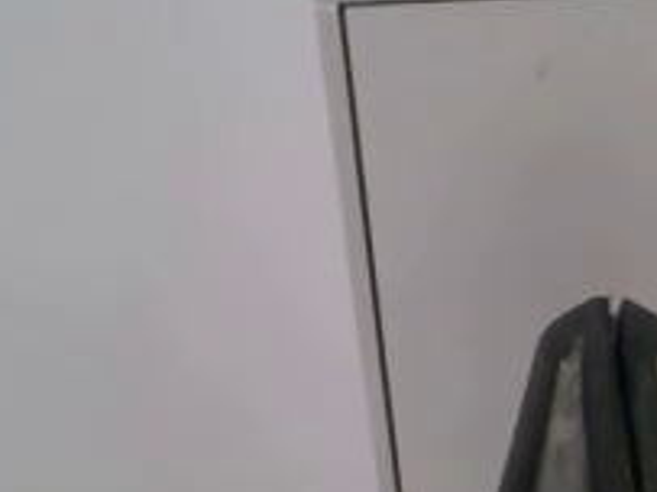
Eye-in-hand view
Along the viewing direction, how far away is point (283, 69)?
In this image, the depth of point (283, 69) is roughly 77.9 cm.
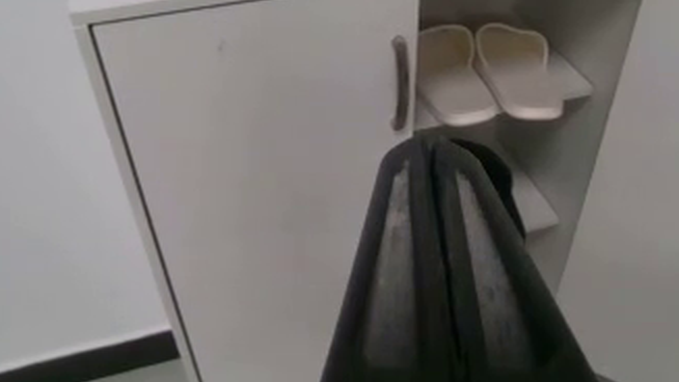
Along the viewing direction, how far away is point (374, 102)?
In this image, the depth of point (374, 102) is roughly 57.7 cm.
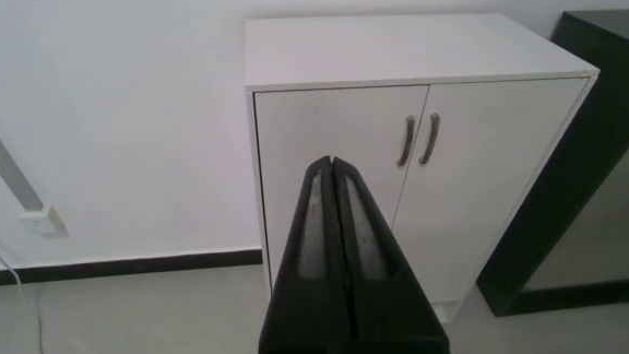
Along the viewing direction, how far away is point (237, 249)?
In this image, the depth of point (237, 249) is roughly 111.3 cm.
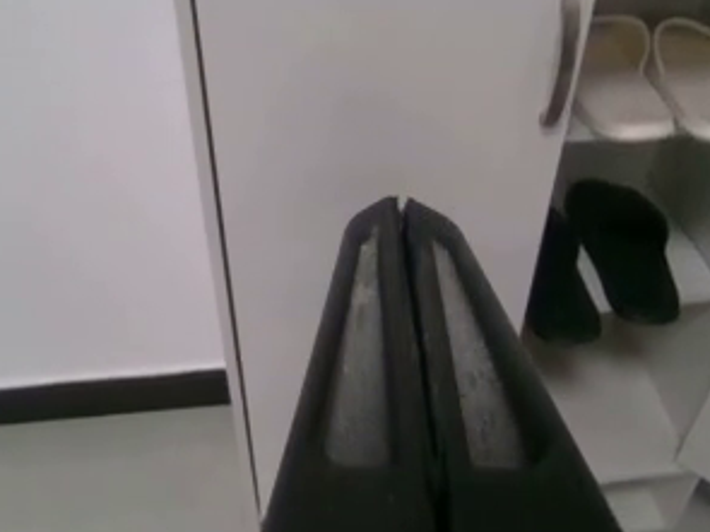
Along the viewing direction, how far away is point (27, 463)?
In this image, the depth of point (27, 463) is roughly 104.1 cm.
